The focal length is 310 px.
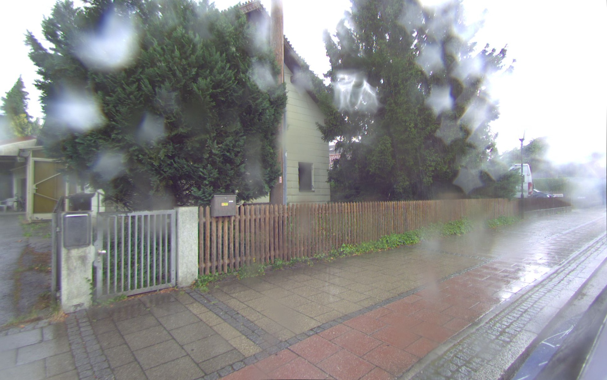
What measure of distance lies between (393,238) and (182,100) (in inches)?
221

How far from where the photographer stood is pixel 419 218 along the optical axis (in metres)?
9.02

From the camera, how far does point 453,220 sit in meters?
9.85

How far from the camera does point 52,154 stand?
527 cm

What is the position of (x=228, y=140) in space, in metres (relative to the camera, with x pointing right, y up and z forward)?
(-1.08, 0.66, 4.72)

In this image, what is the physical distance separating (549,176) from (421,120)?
25653mm

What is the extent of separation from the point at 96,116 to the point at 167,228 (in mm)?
1669

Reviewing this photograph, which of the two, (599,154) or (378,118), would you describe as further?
(599,154)

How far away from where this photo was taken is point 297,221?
579 cm

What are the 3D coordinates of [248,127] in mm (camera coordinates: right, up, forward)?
(-806, 905, 5004)

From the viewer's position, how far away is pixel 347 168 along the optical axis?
37.7 feet

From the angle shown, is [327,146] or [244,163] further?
[327,146]

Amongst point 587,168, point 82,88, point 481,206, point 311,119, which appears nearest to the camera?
point 82,88

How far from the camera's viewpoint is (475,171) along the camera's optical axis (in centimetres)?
1169

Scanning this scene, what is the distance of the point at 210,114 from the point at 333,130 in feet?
22.3

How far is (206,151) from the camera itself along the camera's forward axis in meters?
4.58

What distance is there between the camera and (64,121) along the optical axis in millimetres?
4343

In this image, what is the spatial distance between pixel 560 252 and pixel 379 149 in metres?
4.56

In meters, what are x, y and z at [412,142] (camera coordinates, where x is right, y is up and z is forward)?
(3.21, 1.20, 8.92)

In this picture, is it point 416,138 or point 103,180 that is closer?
point 103,180

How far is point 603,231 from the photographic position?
33.6 ft

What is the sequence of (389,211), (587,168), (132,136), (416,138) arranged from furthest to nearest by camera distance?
(587,168) → (416,138) → (389,211) → (132,136)

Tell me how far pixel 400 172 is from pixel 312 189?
177 inches
